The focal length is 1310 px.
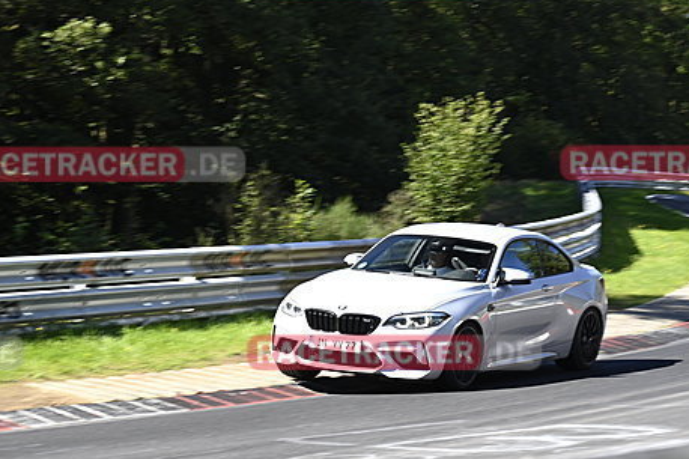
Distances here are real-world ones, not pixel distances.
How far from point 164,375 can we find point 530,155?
1583 inches

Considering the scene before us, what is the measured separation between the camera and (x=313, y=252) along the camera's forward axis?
56.3ft

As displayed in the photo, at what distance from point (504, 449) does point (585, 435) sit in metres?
0.95

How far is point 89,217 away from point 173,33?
849cm

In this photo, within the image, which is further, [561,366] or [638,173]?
[638,173]

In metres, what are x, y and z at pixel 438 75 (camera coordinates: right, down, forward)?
(3.47, -5.67, 48.35)

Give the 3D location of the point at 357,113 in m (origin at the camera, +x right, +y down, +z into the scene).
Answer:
(0.34, -3.02, 34.24)

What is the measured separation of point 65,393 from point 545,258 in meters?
5.18

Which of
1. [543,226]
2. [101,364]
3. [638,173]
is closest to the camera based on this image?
[101,364]

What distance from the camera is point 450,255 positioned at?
13546 mm

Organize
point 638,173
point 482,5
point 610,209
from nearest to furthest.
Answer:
point 610,209 → point 638,173 → point 482,5

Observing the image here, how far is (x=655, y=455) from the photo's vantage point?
16.5 ft

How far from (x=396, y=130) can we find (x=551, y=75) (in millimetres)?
36636

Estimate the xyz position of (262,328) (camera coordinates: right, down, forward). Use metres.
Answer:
(-0.99, 1.20, 15.92)

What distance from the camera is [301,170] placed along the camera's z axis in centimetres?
3190

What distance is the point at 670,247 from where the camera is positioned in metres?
28.9

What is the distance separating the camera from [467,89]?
46.9 metres

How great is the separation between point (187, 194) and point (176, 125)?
2.09 meters

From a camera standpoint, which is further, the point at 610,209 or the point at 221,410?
the point at 610,209

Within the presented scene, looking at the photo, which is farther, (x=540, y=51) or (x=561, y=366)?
(x=540, y=51)

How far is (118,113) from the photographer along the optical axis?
1077 inches

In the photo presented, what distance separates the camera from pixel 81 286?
15039mm

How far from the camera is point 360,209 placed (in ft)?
106
